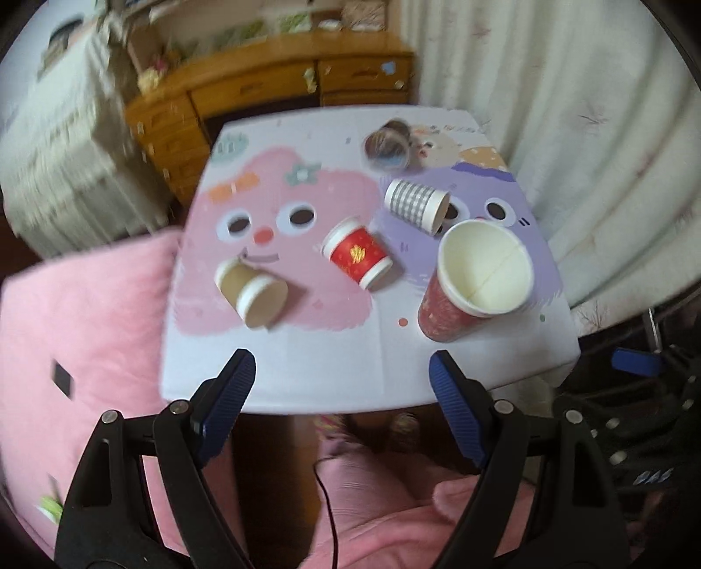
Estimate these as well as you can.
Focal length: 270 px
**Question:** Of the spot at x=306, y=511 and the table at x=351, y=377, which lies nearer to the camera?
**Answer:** The table at x=351, y=377.

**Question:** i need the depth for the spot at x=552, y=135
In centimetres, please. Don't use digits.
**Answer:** Thirty-seven centimetres.

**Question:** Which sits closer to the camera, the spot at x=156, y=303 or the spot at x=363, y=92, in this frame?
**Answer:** The spot at x=156, y=303.

